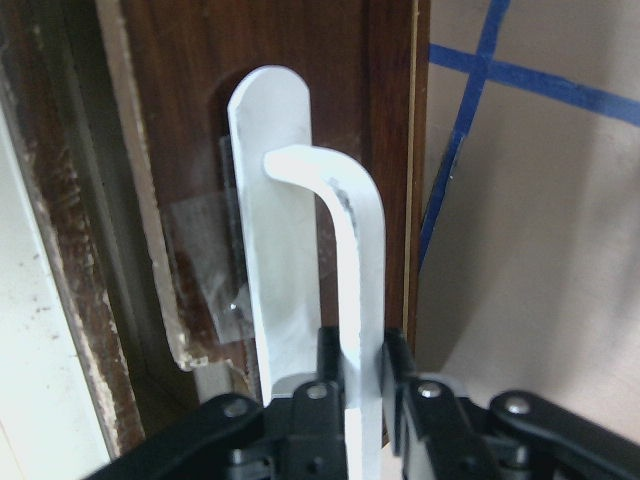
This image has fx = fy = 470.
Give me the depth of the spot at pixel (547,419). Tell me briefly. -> The spot at pixel (547,419) sits about 0.098 meters away.
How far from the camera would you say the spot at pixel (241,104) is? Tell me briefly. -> Its depth is about 0.120 meters.
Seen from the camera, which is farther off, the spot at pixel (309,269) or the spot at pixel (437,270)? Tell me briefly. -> The more distant is the spot at pixel (437,270).
